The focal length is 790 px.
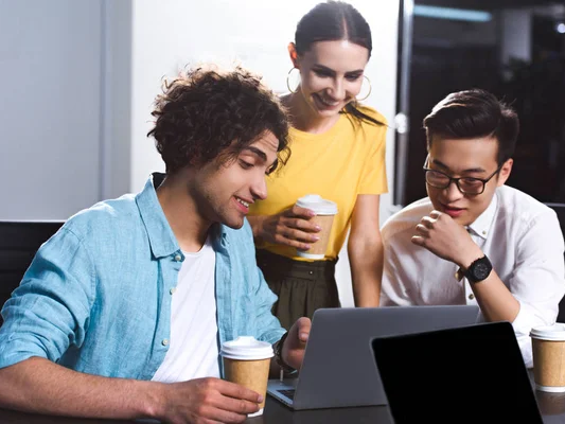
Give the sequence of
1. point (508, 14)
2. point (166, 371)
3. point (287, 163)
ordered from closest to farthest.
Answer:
point (166, 371), point (287, 163), point (508, 14)

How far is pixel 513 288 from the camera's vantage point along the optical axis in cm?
197

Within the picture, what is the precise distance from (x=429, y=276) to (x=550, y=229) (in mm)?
338

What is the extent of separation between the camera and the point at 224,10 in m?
2.68

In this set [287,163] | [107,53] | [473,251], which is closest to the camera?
[473,251]

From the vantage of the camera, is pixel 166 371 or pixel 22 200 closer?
pixel 166 371

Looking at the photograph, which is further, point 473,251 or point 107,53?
point 107,53

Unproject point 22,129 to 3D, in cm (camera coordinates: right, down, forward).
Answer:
(-85, -27, 260)

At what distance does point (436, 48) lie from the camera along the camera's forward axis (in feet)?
16.7

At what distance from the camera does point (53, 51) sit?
2.64 m

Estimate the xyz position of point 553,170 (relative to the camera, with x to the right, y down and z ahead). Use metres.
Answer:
(1.71, -0.26, 4.98)

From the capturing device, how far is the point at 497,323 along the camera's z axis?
3.18 feet

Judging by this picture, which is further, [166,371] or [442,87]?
[442,87]

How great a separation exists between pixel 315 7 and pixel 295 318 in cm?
93

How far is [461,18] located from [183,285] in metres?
4.35

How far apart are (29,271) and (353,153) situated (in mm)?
1216

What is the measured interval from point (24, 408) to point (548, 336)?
0.88m

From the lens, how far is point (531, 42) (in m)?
5.24

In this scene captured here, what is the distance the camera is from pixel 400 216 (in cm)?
228

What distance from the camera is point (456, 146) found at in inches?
81.7

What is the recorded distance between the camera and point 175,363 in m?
1.49

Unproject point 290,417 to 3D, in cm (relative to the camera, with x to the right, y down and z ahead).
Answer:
(1, 31, 120)

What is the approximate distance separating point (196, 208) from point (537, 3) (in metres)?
4.38
